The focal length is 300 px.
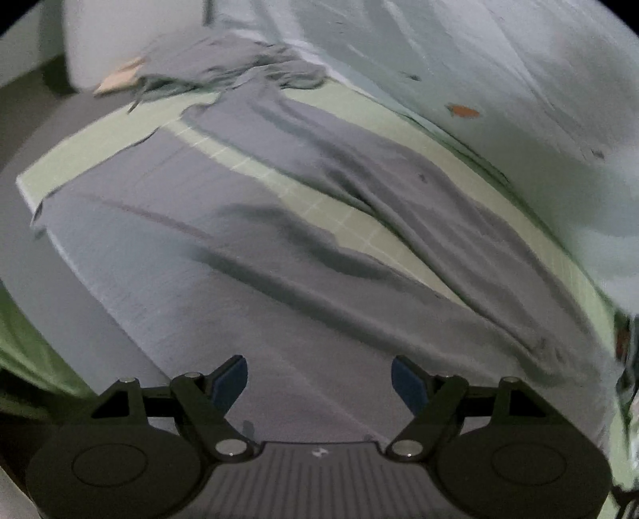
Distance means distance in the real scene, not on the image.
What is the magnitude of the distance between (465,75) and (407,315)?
1.625 ft

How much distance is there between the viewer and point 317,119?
439mm

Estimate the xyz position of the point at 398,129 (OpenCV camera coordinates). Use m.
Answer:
(0.177, -0.321, 0.503)

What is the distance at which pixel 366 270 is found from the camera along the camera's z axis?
30.6 cm

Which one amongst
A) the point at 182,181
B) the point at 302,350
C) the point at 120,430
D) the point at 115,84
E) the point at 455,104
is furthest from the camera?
the point at 455,104

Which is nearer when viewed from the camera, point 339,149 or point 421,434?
point 421,434

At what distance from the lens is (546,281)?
0.41 metres

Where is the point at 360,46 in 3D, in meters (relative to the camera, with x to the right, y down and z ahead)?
(0.114, -0.532, 0.479)

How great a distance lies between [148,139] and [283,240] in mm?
247

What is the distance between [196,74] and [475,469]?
0.59m

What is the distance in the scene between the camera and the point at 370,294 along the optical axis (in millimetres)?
299

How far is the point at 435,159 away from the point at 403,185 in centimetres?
16.7

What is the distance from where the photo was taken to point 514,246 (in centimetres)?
41.7

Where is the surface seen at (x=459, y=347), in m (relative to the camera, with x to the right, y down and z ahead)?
(0.167, 0.058, 0.299)

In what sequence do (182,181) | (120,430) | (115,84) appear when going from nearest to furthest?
(120,430) → (182,181) → (115,84)

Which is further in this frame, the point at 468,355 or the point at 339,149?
the point at 339,149

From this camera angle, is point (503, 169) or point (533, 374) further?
point (503, 169)

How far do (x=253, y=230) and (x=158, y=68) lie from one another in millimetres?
398

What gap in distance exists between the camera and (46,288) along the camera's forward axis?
0.21 m

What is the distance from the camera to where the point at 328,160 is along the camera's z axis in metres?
0.38

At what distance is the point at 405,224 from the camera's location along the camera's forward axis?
13.77 inches

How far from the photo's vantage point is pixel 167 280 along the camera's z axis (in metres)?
0.25

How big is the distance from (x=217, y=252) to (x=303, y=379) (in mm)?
137
